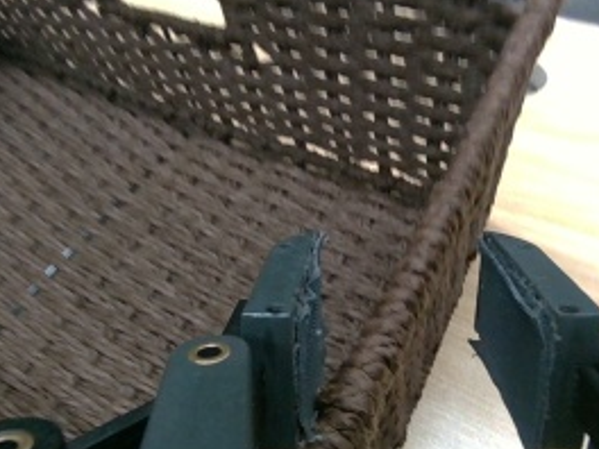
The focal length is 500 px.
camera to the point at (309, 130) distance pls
10.2 in

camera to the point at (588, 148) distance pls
10.6 in

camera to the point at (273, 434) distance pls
3.0 in

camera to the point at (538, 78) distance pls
12.4 in

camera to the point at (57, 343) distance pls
9.1 in

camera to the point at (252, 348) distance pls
2.9 in

